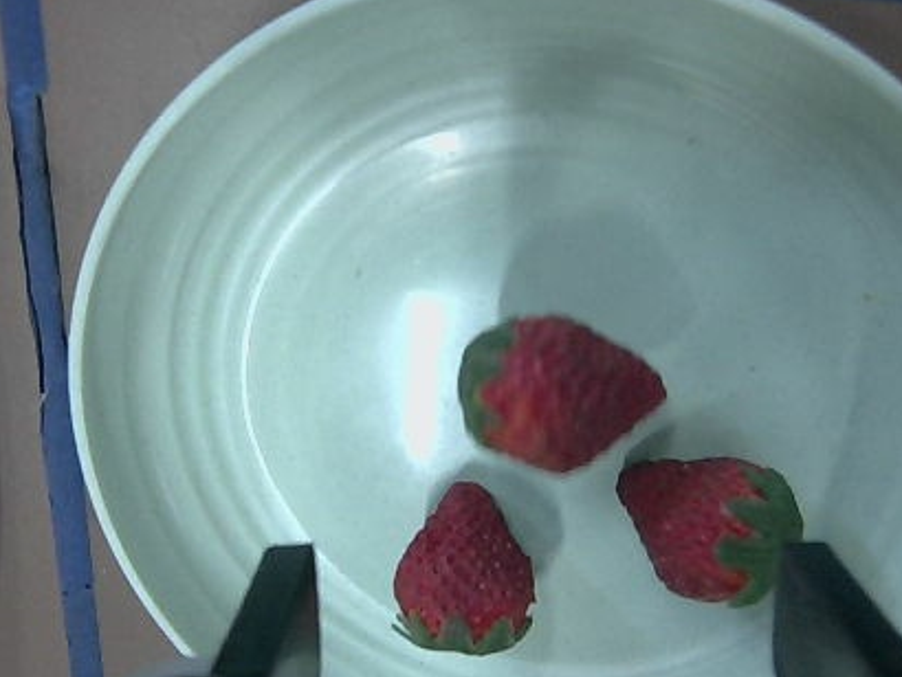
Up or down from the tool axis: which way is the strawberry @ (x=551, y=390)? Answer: up
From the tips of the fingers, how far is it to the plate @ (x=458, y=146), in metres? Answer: 0.09 m
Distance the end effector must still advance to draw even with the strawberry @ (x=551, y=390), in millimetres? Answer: 45 mm
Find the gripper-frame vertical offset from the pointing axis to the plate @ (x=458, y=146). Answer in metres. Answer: 0.07 m up
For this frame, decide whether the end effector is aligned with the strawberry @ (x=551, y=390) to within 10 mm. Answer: no
